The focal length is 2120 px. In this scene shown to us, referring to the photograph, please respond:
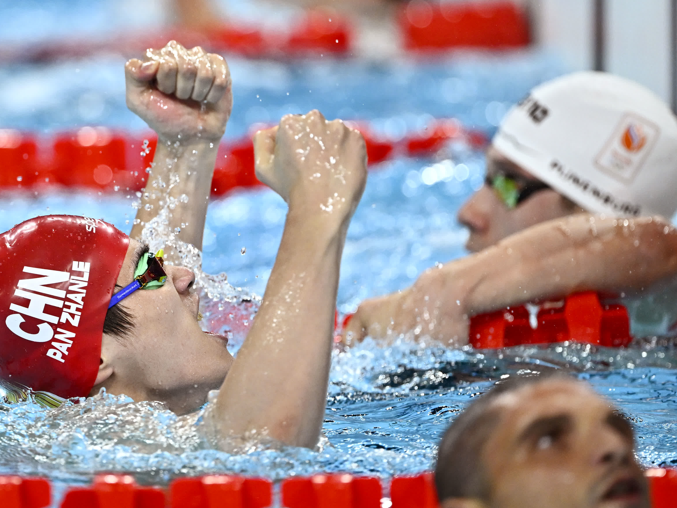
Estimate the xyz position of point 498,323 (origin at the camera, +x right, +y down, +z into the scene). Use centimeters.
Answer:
(37, 16, 493)

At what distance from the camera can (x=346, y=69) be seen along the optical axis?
14.5 metres

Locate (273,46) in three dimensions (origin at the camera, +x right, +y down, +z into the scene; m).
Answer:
(-0.47, -1.50, 15.34)

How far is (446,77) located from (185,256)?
10051 millimetres

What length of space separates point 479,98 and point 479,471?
1083cm

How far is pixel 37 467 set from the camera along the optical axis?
353 cm

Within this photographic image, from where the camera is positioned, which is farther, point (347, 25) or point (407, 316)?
point (347, 25)

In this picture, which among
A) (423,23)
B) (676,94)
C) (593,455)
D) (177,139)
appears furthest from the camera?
(423,23)

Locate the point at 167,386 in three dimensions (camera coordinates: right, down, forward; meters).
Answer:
(-0.29, 0.23, 3.61)

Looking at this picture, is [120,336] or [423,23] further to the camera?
[423,23]

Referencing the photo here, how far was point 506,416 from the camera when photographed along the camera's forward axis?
2.29m

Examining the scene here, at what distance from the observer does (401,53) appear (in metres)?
15.8

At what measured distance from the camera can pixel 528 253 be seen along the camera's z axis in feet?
15.8

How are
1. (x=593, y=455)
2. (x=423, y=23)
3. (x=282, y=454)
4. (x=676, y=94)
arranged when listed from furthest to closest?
(x=423, y=23) → (x=676, y=94) → (x=282, y=454) → (x=593, y=455)

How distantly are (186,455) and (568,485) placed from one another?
52.7 inches

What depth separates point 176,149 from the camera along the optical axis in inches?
177

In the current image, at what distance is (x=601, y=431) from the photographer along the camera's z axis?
2235 millimetres

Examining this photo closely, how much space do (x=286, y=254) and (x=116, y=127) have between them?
8.66 meters

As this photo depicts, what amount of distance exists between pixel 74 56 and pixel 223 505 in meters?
11.8

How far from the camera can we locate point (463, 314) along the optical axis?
16.0 feet

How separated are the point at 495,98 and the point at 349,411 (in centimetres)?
873

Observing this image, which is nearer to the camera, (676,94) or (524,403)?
(524,403)

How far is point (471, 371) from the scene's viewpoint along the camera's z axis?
15.3 ft
